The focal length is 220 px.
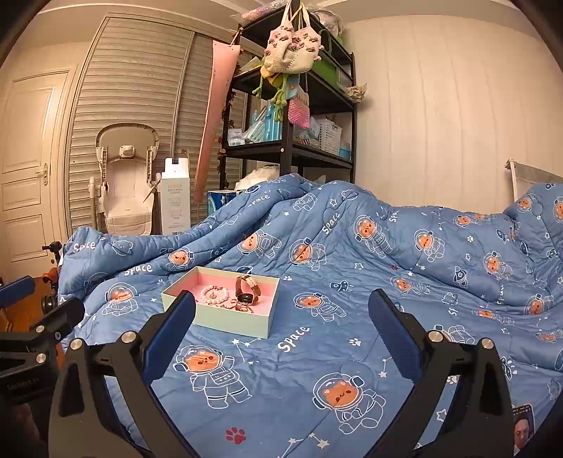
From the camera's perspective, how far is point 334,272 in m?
0.565

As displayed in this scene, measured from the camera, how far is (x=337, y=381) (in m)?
0.239

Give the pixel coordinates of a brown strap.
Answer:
(248, 289)

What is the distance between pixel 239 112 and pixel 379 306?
7.485 ft

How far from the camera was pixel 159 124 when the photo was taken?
1.360 m

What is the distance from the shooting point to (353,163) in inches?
57.24

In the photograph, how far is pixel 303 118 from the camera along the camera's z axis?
0.885 meters

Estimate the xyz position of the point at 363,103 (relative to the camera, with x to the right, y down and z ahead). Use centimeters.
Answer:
(61.7, -93.3, 135.0)

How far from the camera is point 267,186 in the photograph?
738 millimetres

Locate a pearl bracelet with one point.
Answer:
[214,292]

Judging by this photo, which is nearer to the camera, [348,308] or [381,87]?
[348,308]

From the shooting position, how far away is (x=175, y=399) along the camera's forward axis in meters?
0.172

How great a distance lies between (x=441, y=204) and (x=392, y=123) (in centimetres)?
64.6

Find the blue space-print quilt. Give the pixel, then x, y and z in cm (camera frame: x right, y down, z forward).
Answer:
(352, 317), at (14.0, 17.7, 38.7)

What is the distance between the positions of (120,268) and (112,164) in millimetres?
1155

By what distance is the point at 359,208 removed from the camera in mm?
605

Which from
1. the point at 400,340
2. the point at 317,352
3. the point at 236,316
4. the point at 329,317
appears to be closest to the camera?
the point at 400,340

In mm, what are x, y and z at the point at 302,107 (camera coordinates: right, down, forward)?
(96, -537, 867)

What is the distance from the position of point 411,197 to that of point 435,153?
0.351 m

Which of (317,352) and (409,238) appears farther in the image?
(409,238)
